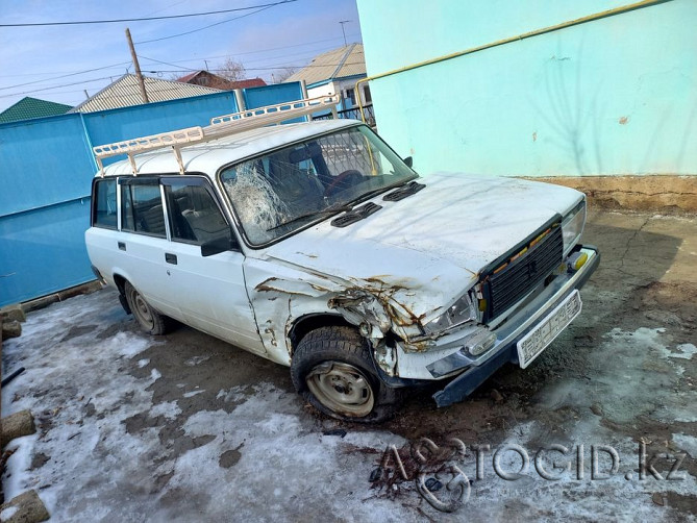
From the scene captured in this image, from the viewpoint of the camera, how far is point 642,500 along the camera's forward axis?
212cm

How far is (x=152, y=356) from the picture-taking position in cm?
468

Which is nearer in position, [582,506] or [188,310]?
[582,506]

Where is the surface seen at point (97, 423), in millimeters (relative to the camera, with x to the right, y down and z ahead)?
(-1987, 1282, 3691)

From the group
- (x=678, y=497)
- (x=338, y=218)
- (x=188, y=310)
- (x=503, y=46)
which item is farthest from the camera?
(x=503, y=46)

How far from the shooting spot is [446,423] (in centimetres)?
286

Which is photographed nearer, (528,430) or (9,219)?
(528,430)

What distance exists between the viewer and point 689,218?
516cm

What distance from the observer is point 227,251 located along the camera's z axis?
316 cm

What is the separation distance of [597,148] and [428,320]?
4.90 metres

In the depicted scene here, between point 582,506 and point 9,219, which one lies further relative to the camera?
point 9,219

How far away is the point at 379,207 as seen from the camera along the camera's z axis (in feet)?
10.9

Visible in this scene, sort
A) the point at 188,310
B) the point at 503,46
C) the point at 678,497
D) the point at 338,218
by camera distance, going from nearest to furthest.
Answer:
the point at 678,497
the point at 338,218
the point at 188,310
the point at 503,46

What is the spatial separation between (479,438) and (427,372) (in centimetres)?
64

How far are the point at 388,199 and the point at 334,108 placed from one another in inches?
67.6

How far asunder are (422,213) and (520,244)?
74 cm

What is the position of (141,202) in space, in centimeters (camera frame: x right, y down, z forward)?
(-186, -53, 418)

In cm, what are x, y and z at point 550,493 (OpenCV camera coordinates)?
(97, 112, 225)

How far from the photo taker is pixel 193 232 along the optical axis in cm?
352

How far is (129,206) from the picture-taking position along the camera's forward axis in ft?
14.3

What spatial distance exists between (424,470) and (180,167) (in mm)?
2678

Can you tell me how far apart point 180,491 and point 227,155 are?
87.7 inches

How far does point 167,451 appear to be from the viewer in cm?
318
